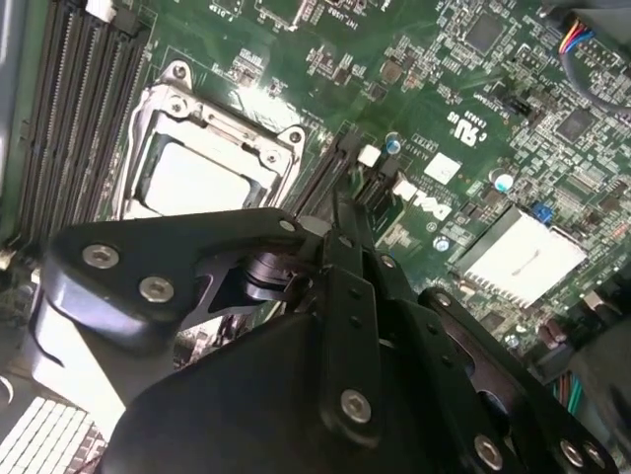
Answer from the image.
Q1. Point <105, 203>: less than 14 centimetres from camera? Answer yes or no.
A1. No.

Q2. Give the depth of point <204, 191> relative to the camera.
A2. 18.8 centimetres.

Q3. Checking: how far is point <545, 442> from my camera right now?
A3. 8.2 centimetres.

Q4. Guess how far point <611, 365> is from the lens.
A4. 18.9 centimetres.

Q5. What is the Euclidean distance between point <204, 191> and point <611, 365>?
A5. 21.6 centimetres.

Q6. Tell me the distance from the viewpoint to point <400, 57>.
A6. 15.8 centimetres.

